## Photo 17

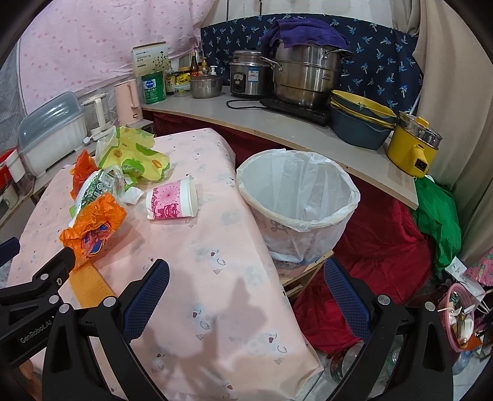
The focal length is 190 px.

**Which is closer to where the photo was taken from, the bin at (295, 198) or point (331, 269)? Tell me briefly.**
Point (331, 269) sits closer.

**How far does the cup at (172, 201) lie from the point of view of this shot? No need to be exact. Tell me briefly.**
11 in.

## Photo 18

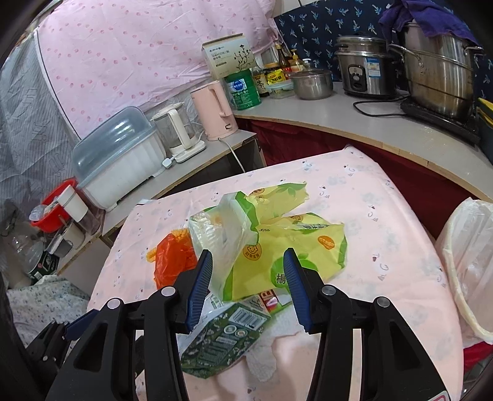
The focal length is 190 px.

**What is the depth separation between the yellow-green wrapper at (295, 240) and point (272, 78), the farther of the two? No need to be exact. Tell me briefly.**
Point (272, 78) is farther by 26 in.

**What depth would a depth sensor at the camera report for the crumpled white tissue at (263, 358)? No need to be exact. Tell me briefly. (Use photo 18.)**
The depth is 6 in.

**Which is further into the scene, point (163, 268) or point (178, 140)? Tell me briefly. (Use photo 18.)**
It would be point (178, 140).

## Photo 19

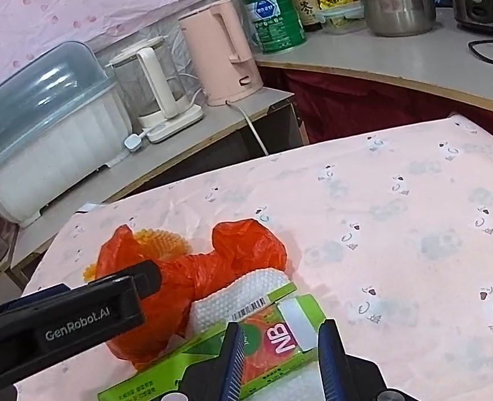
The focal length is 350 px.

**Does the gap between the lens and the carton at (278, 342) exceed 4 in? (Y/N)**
Y

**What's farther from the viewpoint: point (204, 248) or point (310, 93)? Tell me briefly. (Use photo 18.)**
The more distant is point (310, 93).

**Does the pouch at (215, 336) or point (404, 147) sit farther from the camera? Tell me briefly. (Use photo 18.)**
Point (404, 147), it's more distant.

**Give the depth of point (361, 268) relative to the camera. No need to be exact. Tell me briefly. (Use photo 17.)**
It's 26 in away.

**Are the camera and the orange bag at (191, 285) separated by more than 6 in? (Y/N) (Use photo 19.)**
Y

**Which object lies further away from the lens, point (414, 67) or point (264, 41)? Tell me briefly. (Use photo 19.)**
Point (264, 41), I'd say.

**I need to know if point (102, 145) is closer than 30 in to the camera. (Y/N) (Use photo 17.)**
Y

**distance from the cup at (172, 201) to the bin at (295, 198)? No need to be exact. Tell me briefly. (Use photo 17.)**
Roughly 14 in in a straight line.

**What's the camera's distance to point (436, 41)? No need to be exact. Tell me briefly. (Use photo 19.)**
24 in or so.

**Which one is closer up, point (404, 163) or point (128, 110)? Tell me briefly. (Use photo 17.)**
Point (404, 163), it seems.

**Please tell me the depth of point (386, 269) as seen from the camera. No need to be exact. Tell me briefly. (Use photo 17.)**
I'd estimate 22 in.

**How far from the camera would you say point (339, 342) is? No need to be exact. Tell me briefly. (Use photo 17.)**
Estimated at 24 in.

